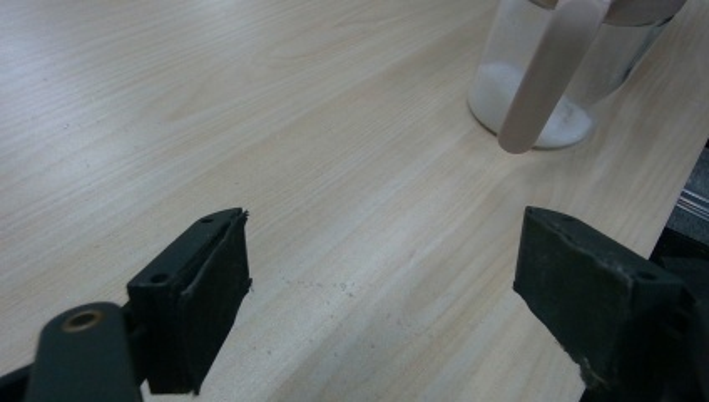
Operator: Distance of point (132,131) from the lens in mm? No need to be exact. Just the number.
Robot: 209
Operator: Out of point (51,56) and point (467,342), which one is the farther away?
Robot: point (51,56)
Operator: distance from point (223,101) to point (467,342) in mm? No need to be exact. Just the number.
Robot: 196
Operator: Depth to point (224,104), please. (Unit: mm) No need to be exact. Just the number.
Robot: 229
Operator: Report the depth value at point (246,128). (Unit: mm) No need to be exact. Just the number.
Robot: 216
Operator: I need to know which is nearer the camera, point (448,39) or point (223,101).
Robot: point (223,101)
